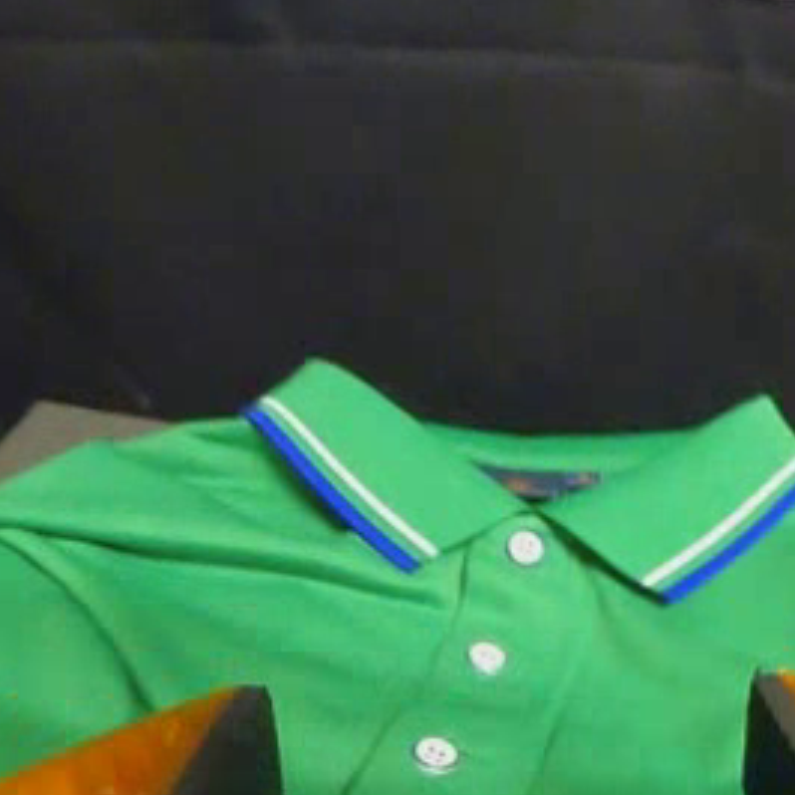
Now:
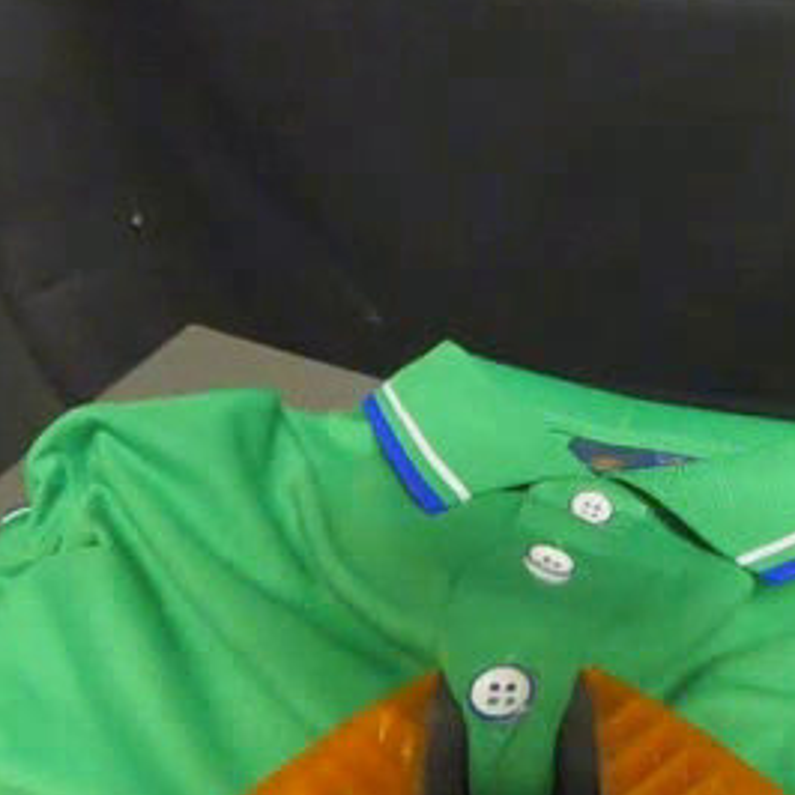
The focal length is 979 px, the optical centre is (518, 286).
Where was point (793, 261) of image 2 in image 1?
[566, 309]
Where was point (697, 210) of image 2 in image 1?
[469, 266]
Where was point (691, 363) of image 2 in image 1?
[468, 418]
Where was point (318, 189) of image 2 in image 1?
[72, 266]
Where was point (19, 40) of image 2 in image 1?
out of view
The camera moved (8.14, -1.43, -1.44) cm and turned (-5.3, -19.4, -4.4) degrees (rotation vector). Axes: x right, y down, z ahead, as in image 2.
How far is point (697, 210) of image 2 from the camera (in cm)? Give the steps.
In image 1: (469, 266)
Lens distortion: too large to triangulate
Estimated depth ≈ 72.5 cm
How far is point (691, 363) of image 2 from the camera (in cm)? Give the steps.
In image 1: (468, 418)
Lens distortion: too large to triangulate
Estimated depth ≈ 80.4 cm
